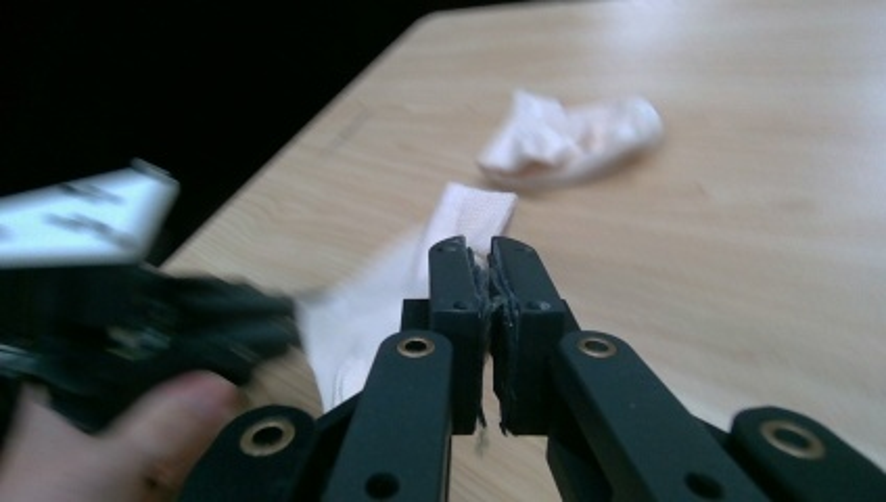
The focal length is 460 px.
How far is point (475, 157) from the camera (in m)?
0.362
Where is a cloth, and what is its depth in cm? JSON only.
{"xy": [558, 145], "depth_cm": 29.9}
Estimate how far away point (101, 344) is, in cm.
16.7
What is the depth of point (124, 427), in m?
0.150
